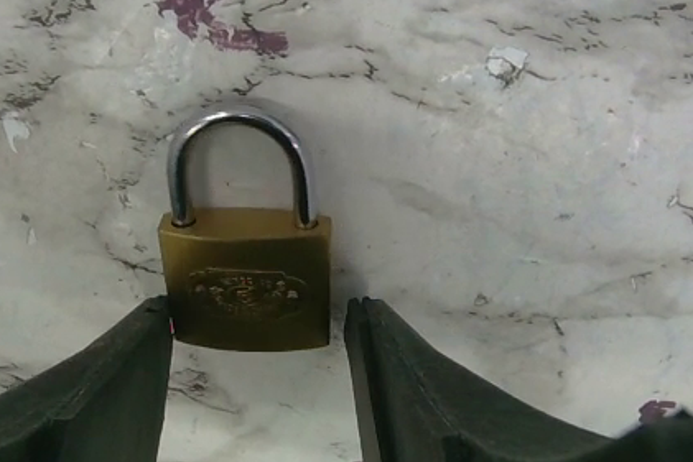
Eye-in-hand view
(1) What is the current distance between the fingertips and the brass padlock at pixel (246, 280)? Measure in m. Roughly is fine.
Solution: 0.01 m
